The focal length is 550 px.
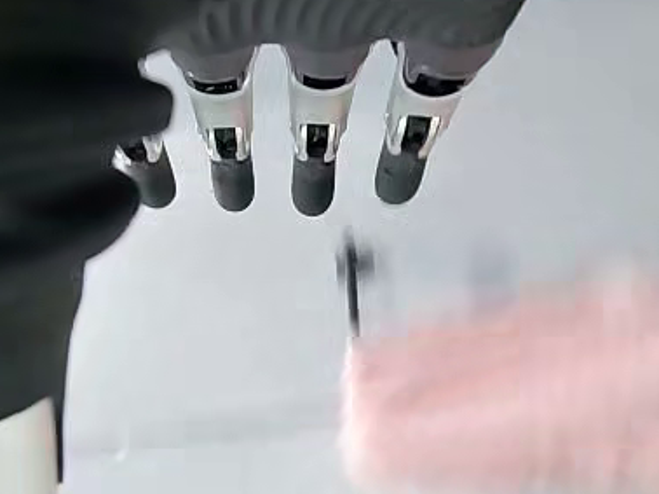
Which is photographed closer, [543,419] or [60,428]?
[60,428]

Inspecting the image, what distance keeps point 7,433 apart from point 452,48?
0.104 m

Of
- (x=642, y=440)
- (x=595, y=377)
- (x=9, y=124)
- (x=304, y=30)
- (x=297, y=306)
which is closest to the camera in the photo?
(x=9, y=124)

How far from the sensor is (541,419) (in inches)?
22.44

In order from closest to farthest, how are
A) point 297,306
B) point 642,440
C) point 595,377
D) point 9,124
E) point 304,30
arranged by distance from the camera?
1. point 9,124
2. point 304,30
3. point 642,440
4. point 595,377
5. point 297,306

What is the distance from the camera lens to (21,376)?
0.060 m

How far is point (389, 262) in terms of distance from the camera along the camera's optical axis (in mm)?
941

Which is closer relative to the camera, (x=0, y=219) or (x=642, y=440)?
(x=0, y=219)

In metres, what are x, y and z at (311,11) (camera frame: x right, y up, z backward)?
(-0.003, 0.036, -0.094)

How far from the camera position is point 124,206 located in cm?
7.2

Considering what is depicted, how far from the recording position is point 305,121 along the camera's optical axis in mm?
181

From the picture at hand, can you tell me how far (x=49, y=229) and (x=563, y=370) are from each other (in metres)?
0.625

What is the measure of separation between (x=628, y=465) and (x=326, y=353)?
1.353 ft

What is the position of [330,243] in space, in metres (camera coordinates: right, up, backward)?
(0.000, 0.005, -1.019)

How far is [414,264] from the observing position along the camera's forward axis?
92.3cm

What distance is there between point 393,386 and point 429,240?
0.364 meters

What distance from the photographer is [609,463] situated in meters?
0.520

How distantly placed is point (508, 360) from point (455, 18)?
1.914ft

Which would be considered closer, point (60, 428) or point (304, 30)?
point (60, 428)

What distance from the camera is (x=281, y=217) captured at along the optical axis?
3.675 feet

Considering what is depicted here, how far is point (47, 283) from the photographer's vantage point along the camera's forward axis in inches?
2.39

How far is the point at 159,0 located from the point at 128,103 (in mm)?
11

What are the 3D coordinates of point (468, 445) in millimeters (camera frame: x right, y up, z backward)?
(146, -209, -574)
